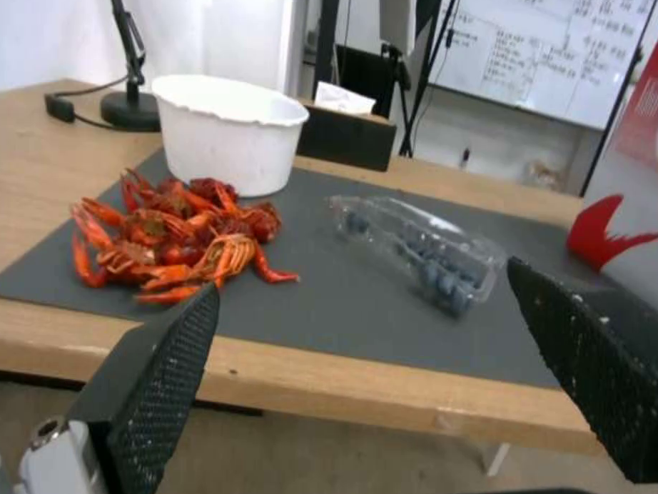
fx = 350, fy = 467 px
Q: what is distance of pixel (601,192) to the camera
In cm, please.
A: Roughly 55.7 centimeters.
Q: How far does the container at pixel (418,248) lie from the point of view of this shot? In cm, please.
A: Somewhere near 42.6 centimeters.
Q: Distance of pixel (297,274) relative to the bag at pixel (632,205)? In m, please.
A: About 0.504 meters apart.
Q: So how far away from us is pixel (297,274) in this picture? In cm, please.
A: About 38.2 centimeters from the camera.
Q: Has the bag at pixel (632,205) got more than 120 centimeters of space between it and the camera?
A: No
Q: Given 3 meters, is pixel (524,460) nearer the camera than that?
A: Yes
